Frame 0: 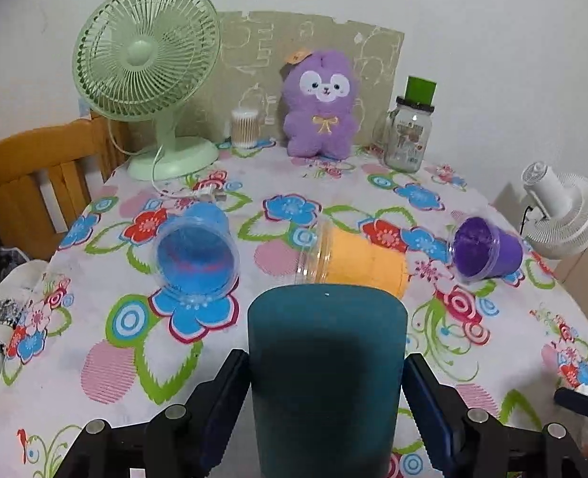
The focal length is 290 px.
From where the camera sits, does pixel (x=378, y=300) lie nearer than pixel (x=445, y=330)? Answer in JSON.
{"result": true}
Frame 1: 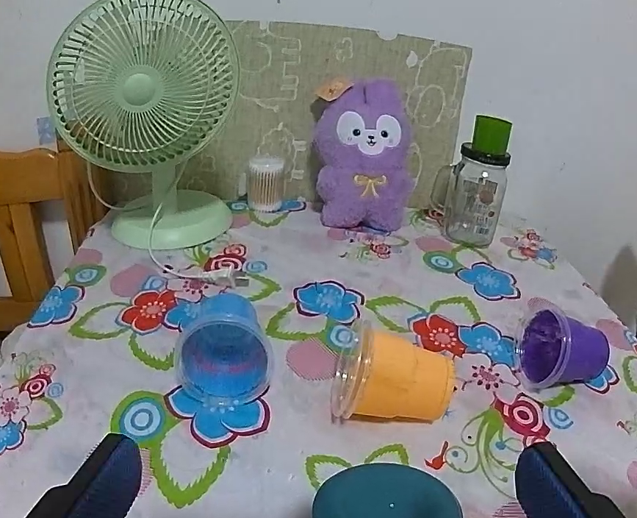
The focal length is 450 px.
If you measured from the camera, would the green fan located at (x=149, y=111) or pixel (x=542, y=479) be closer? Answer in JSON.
{"result": "pixel (x=542, y=479)"}
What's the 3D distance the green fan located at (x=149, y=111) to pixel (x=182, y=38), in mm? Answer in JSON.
{"result_mm": 87}
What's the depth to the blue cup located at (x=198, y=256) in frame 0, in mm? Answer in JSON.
{"result_mm": 260}
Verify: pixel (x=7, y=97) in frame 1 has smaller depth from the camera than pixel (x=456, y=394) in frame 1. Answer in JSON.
{"result": false}
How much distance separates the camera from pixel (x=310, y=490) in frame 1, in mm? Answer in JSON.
{"result_mm": 278}
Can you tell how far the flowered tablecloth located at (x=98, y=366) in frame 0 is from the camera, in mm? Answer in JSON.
{"result_mm": 183}
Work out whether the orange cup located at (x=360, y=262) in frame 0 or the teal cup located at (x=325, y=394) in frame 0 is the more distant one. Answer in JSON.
{"result": "orange cup"}
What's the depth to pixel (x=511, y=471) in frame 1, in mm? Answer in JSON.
{"result_mm": 295}
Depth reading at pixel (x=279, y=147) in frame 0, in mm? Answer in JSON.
{"result_mm": 571}
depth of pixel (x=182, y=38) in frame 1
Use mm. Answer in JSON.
{"result_mm": 422}
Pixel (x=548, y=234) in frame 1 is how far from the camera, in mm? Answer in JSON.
{"result_mm": 809}
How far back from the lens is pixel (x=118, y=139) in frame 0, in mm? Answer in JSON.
{"result_mm": 500}
